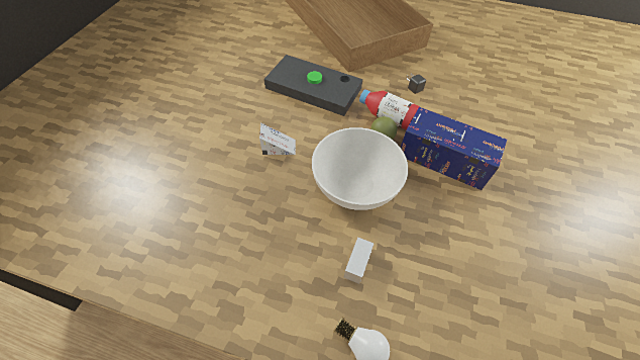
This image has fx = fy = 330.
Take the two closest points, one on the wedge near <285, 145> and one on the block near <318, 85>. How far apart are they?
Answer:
roughly 110 millimetres
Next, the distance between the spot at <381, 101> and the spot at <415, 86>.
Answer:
roughly 128 millimetres
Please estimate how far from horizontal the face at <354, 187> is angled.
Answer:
roughly 0°
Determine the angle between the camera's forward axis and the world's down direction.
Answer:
roughly 35°
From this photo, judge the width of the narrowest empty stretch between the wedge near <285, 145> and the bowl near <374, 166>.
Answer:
roughly 73 millimetres
